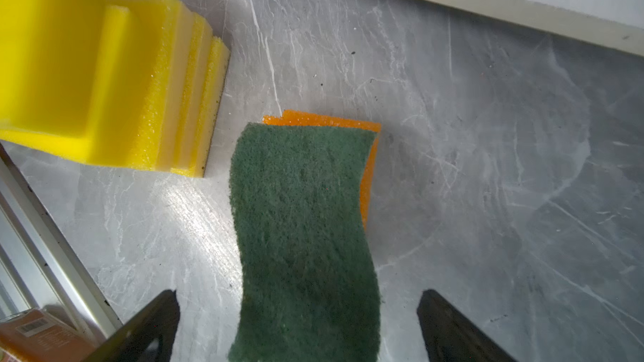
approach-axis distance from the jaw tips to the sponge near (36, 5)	2.5 inches
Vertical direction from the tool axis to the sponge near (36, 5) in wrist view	up
